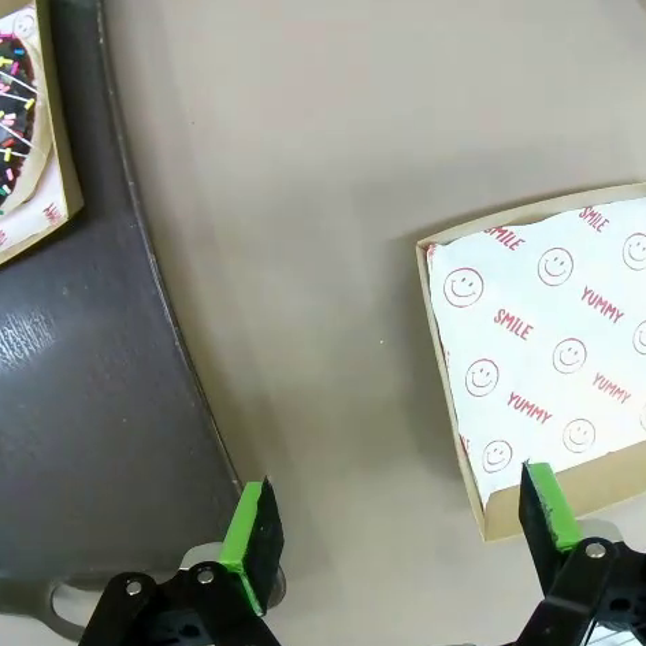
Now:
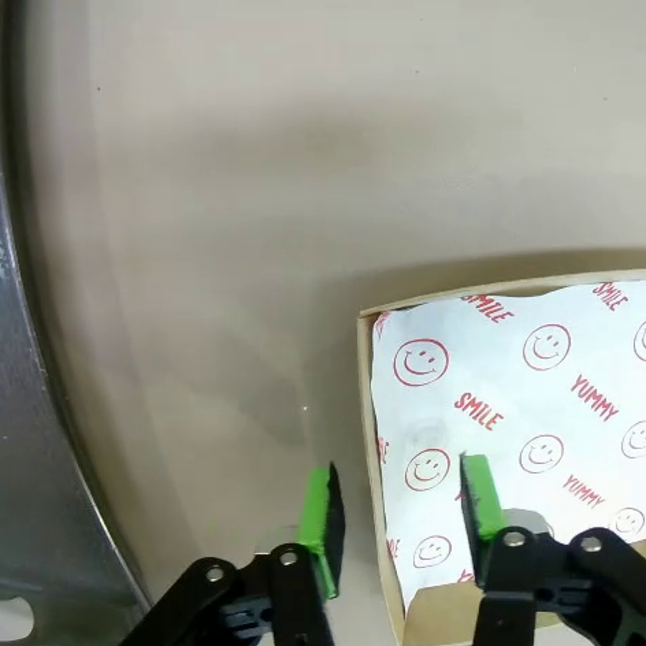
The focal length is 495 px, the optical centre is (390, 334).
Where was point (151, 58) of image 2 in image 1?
[231, 96]
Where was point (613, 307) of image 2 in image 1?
[599, 228]
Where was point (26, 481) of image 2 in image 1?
[144, 452]
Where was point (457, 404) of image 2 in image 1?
[496, 319]
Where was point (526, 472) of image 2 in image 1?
[560, 373]
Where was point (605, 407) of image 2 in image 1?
[612, 311]
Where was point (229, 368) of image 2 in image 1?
[319, 317]
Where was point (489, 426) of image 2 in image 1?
[523, 336]
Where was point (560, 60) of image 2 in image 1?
[523, 58]
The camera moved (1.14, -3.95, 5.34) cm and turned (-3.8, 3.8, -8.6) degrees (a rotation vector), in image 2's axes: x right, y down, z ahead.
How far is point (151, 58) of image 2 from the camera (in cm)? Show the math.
In image 1: (231, 96)
Lens distortion: too large to triangulate
Depth ≈ 12.9 cm
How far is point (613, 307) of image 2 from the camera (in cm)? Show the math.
In image 1: (599, 228)
Lens distortion: too large to triangulate
Depth ≈ 16.5 cm
